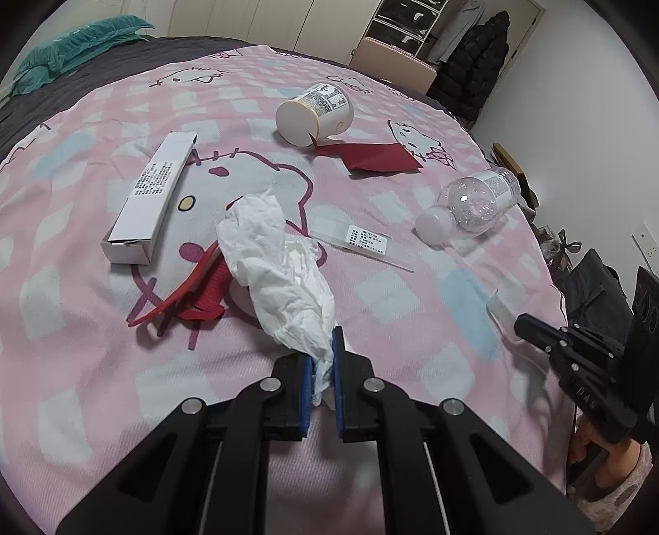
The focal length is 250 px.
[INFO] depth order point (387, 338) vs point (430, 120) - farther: point (430, 120)
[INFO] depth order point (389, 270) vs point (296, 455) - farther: point (389, 270)
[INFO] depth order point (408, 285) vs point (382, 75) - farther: point (382, 75)
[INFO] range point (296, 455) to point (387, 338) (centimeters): 8.2
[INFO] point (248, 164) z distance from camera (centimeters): 18.4
